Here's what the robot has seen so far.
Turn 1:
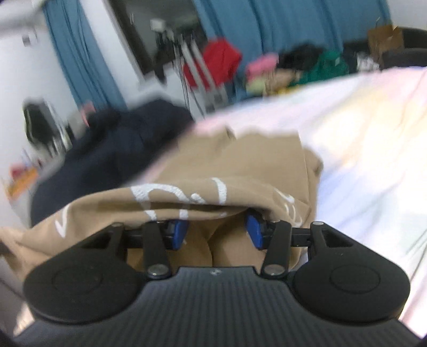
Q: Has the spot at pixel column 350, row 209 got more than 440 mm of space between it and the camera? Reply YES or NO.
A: NO
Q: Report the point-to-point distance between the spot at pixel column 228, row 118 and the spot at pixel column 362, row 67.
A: about 1015 mm
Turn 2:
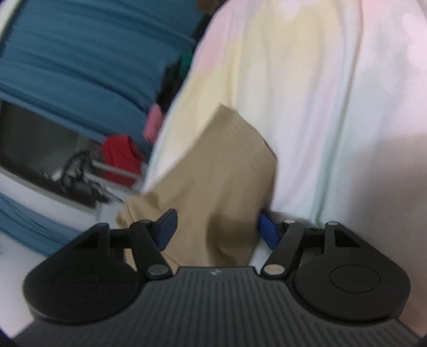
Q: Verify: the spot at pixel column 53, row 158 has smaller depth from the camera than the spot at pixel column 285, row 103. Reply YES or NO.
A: NO
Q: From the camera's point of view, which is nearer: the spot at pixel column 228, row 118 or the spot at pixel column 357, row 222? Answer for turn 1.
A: the spot at pixel column 357, row 222
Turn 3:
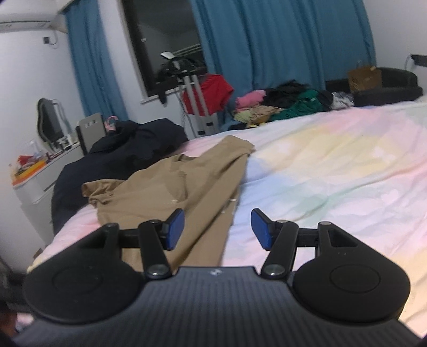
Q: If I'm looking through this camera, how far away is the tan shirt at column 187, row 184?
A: about 465 mm
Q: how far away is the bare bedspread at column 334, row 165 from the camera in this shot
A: about 411 mm
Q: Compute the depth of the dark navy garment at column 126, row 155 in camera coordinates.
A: about 585 mm
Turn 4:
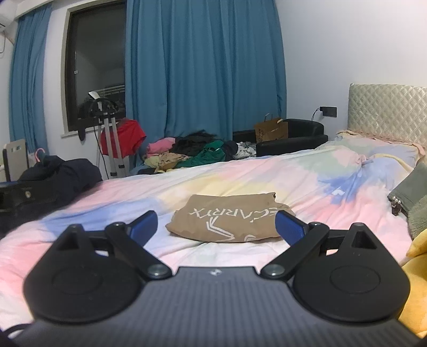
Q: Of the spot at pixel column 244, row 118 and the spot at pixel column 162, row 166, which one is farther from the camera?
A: the spot at pixel column 244, row 118
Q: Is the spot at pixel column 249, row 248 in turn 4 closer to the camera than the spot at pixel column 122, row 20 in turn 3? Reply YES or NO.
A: YES
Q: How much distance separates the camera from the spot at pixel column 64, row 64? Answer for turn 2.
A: about 1050 mm
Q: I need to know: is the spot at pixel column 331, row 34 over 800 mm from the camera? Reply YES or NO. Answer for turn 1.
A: YES
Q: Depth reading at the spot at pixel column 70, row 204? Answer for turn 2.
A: about 1560 mm
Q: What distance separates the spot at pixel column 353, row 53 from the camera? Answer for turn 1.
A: about 1062 mm
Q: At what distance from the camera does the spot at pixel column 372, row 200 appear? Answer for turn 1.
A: about 189 mm
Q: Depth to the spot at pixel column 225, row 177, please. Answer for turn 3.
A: about 450 mm
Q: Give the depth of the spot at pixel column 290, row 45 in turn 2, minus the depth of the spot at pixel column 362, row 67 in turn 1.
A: -683 mm
